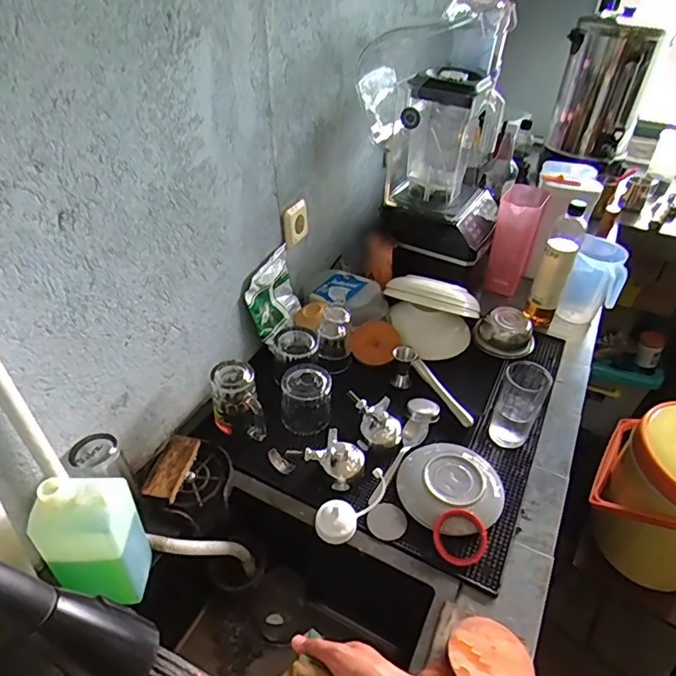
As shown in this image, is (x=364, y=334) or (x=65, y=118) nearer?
(x=65, y=118)

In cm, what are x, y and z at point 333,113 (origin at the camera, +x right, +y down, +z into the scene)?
(-0.9, -45.8, 101.6)

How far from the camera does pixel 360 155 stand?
3.882 feet

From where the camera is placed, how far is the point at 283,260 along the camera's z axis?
99.4 cm

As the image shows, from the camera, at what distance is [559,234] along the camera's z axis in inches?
40.98

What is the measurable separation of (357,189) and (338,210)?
3.62 inches

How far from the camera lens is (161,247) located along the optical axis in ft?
2.250

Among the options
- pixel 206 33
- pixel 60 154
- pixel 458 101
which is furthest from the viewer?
pixel 458 101

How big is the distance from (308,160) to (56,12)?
0.564 m

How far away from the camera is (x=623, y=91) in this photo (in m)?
1.447

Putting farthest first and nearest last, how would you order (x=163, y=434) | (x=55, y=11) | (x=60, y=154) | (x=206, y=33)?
(x=163, y=434) > (x=206, y=33) > (x=60, y=154) > (x=55, y=11)

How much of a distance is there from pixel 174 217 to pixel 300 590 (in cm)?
62.8

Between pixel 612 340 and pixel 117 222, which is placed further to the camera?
pixel 612 340

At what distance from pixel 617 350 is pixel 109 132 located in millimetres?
1994

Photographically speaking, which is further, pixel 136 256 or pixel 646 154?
pixel 646 154

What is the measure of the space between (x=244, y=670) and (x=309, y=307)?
640mm

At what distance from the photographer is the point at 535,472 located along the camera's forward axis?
2.706ft

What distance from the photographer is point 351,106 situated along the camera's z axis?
3.488 feet

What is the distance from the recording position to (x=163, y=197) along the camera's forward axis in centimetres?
65.8

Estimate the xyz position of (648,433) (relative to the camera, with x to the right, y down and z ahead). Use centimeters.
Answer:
(69.9, 21.4, 111.8)

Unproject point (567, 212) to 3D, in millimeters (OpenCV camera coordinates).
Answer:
(465, -254, 1008)

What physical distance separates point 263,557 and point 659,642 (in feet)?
4.066

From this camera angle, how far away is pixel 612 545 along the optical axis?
1287mm
